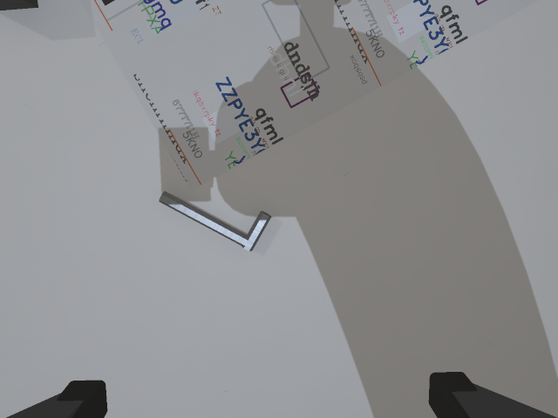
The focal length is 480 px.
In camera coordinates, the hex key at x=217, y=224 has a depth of 14.4 in.
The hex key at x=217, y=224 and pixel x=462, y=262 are 7.7 in apart.
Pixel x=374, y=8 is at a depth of 13.7 in.
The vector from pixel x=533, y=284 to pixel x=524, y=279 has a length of 0.3 in.
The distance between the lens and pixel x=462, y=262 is 15.1 in.
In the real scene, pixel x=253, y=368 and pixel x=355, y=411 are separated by 3.7 in, point to point.
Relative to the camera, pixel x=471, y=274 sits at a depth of 15.2 in.
